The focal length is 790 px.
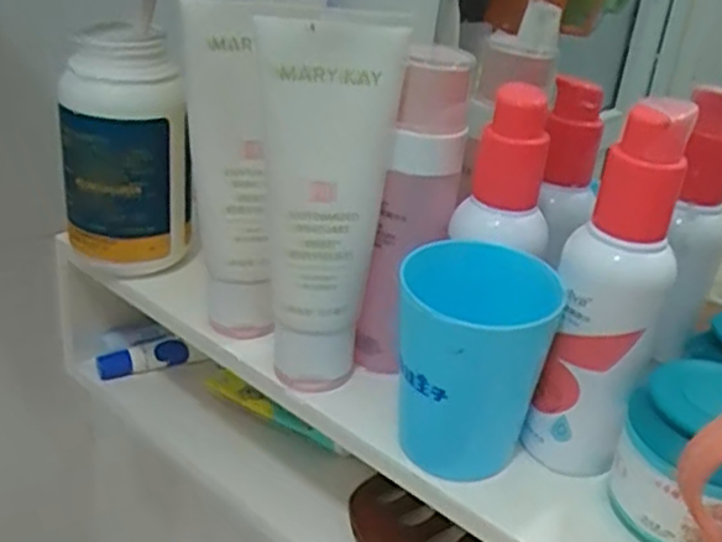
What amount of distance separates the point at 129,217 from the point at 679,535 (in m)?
0.305

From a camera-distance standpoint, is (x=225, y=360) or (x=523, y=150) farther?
(x=225, y=360)

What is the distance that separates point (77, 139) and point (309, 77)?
17.4 cm

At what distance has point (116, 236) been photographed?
0.435m

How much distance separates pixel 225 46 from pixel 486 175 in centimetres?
12.5

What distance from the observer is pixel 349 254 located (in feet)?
1.104

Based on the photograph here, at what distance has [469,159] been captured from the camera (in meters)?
0.340

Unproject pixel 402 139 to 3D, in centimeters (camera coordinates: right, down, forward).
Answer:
(1.7, -5.5, 33.0)

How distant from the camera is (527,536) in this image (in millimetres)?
296

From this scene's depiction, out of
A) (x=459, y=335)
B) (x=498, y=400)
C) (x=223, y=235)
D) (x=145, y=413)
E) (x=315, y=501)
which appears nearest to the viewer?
(x=459, y=335)

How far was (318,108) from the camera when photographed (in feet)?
1.026

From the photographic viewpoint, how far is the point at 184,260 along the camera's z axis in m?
0.463

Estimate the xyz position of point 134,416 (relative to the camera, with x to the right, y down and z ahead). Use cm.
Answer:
(-14.2, 9.1, 50.4)

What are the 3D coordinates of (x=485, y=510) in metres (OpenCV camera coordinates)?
(0.048, 0.093, 0.305)

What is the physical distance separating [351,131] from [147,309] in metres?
0.174

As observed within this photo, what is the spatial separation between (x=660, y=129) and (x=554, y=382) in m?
0.108

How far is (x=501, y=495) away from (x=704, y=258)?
13.5cm

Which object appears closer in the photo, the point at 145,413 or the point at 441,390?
the point at 441,390

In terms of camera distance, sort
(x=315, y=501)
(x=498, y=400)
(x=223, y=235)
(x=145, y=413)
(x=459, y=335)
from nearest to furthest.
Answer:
(x=459, y=335) → (x=498, y=400) → (x=223, y=235) → (x=315, y=501) → (x=145, y=413)

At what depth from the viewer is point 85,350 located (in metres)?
0.515

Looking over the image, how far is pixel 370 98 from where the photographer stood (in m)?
0.317

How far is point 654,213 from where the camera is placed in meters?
0.281

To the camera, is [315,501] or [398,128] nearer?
[398,128]
